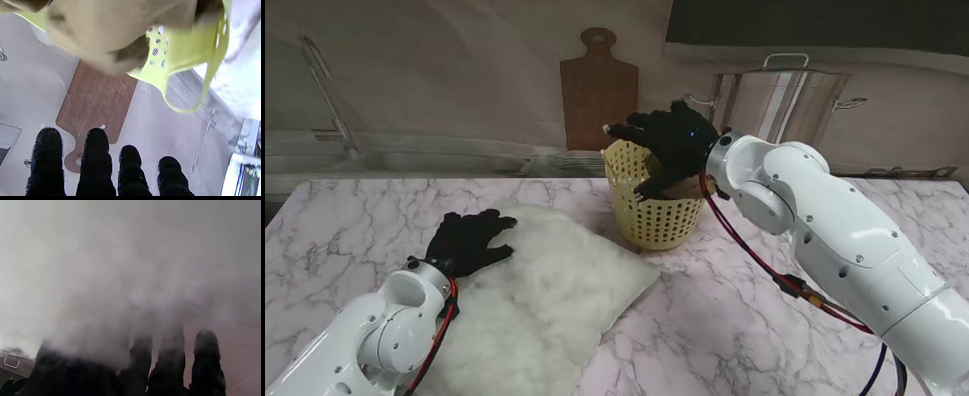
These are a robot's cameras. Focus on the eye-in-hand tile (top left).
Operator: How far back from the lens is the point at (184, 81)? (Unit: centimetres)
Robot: Roughly 61.5 centimetres from the viewpoint.
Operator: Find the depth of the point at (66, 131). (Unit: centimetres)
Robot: The depth is 31.7 centimetres.
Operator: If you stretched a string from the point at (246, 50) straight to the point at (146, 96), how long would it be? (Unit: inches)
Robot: The distance is about 10.2 inches.
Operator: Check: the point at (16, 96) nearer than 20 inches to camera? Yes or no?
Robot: yes
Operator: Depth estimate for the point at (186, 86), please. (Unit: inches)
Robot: It's roughly 24.6 inches from the lens.
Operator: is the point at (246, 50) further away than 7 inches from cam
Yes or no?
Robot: yes
